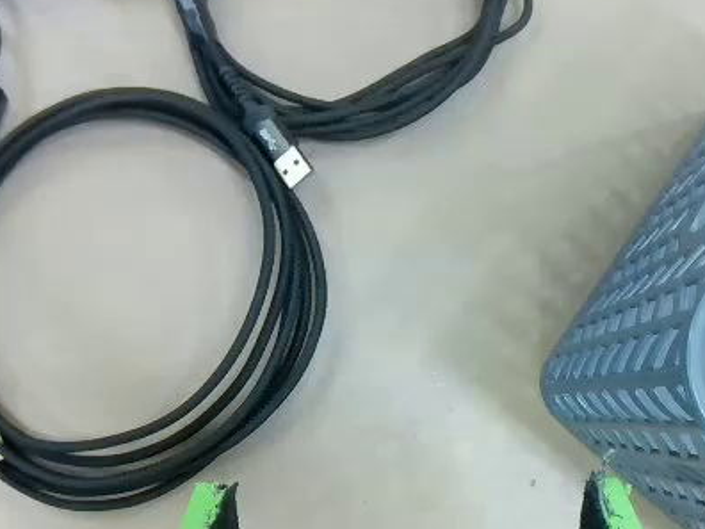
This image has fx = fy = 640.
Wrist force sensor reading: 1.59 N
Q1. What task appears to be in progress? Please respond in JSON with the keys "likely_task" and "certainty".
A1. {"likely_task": "picking up a coiled cable, possibly to place it in the basket", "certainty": "low"}

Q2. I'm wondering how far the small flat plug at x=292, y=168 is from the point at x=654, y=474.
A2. Around 0.178 metres, point to point.

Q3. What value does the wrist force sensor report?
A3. The wrist force sensor reports 1.59 N.

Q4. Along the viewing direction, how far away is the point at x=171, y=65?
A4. Approximately 0.271 metres.

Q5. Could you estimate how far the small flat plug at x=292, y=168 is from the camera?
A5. Somewhere near 0.246 metres.

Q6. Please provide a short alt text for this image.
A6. Coiled black cables and a slotted basket on a pale surface, viewed from a gripper camera.

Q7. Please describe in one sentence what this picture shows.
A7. The picture shows coiled black cables, one with a USB plug, lying on a pale surface beside a grey-blue slotted plastic basket, with bright green gripper tips visible at the bottom edge.

